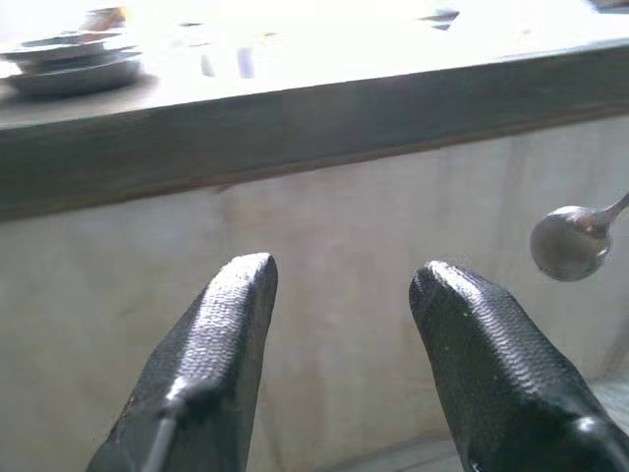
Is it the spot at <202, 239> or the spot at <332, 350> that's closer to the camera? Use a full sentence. For the spot at <202, 239> versus the spot at <332, 350>, closer to the camera is the spot at <202, 239>.
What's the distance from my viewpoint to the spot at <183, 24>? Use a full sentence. The distance between the lens and the spot at <183, 24> is 32.9 inches.
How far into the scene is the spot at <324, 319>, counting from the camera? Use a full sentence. As far as I can tell, the spot at <324, 319> is 22.7 inches from the camera.
